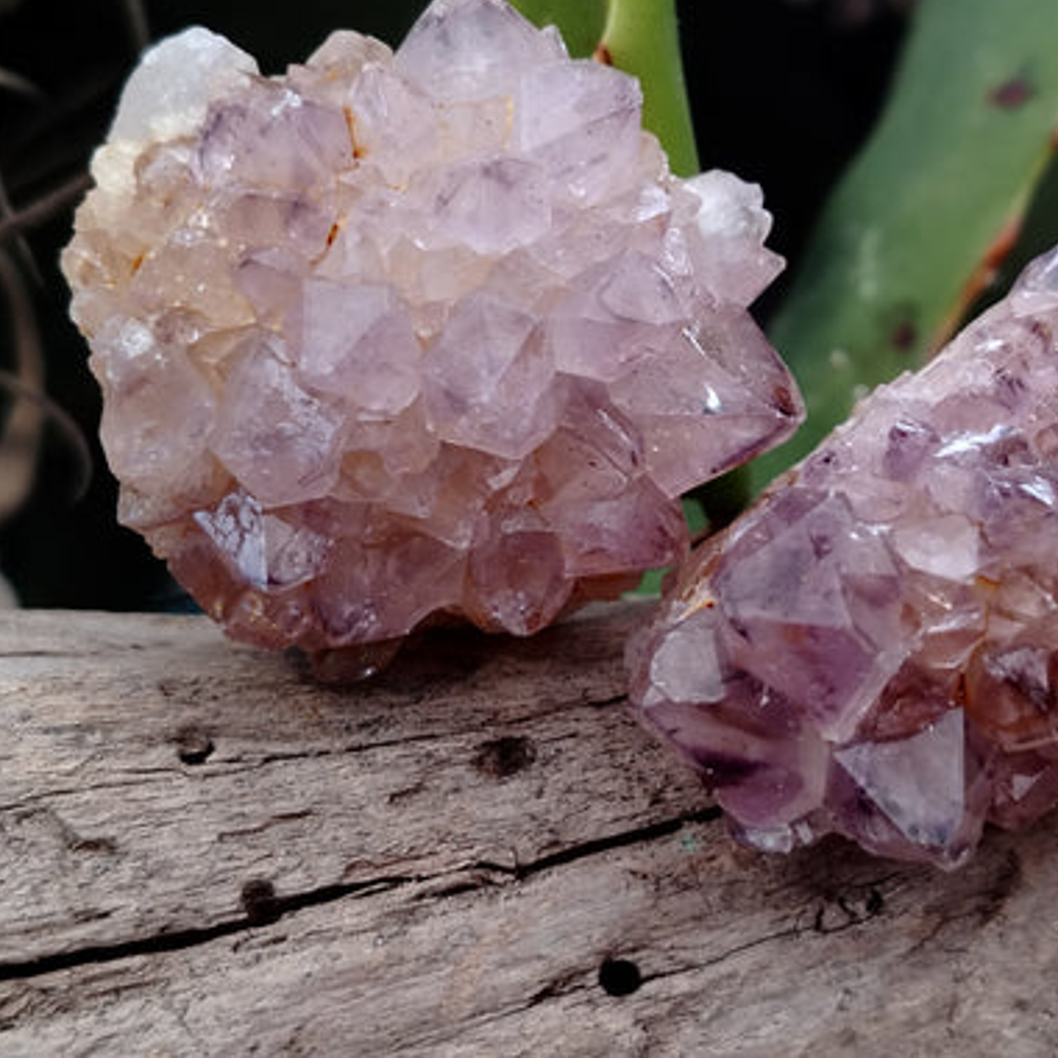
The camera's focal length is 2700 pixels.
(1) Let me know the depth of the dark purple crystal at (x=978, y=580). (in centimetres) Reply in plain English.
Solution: Measured from the camera, the dark purple crystal at (x=978, y=580) is 20.2 centimetres away.
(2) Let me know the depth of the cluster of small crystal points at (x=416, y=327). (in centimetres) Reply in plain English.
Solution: Measured from the camera, the cluster of small crystal points at (x=416, y=327) is 20.6 centimetres away.
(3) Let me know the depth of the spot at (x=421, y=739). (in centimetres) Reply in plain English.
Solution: Measured from the camera, the spot at (x=421, y=739) is 21.4 centimetres away.
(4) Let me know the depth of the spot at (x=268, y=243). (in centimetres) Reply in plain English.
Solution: Measured from the camera, the spot at (x=268, y=243) is 20.6 centimetres away.
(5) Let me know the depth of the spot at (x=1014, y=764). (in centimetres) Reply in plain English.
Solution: Measured from the camera, the spot at (x=1014, y=764) is 20.6 centimetres away.
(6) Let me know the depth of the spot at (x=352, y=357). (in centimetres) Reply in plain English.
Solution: Measured from the camera, the spot at (x=352, y=357) is 20.0 centimetres away.
